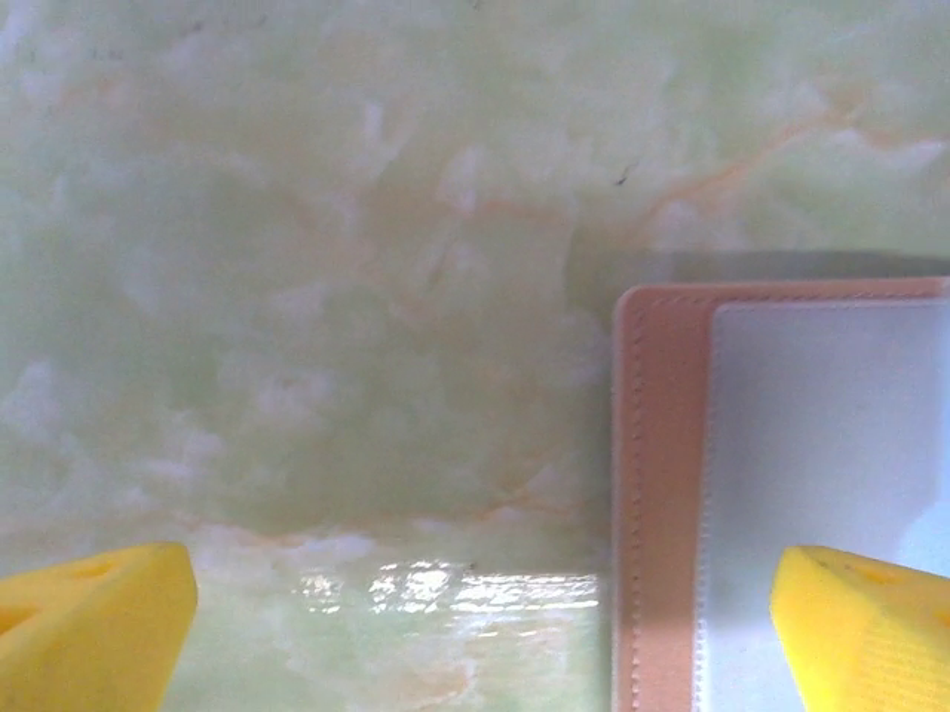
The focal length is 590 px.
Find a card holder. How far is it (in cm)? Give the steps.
Location: (780, 407)
Edges: (615, 495), (938, 495)
Span in the image = 938 - 615 = 323 px
Real span ≈ 5.8 cm
Distance from the camera = focal length · real span / span in the image = 590 · 5.8 / 323 = 10.6 cm
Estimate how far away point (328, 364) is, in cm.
11.2
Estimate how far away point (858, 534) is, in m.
0.11
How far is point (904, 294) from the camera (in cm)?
10.5
